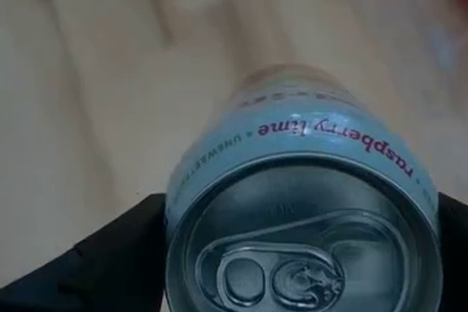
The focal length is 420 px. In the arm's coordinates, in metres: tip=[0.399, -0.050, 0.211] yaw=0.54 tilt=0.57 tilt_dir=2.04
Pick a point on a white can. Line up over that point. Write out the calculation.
White can: at (302, 244)
Going straight down, the gripper lands at: (287, 210)
Offset right in the picture ≈ -0.002 m
Offset up in the picture ≈ -0.007 m
Picture right, in the arm's axes = (cos(yaw), sin(yaw)) = (cos(0.54), sin(0.54)) = (0.858, 0.514)
Picture up, in the arm's axes = (-sin(yaw), cos(yaw)) = (-0.514, 0.858)
Move = offset right × picture right + offset up × picture up = -0.002 × (0.858, 0.514) + (-0.007) × (-0.514, 0.858) = (0.002, -0.007) m
Target = tip + move = (0.399, -0.050) + (0.002, -0.007) = (0.401, -0.057) m
Distance to move = √(0.002² + (-0.007)²) = 0.007 m
Lined up before moving (within 0.02 m)? 0.007 < 0.02, so yes
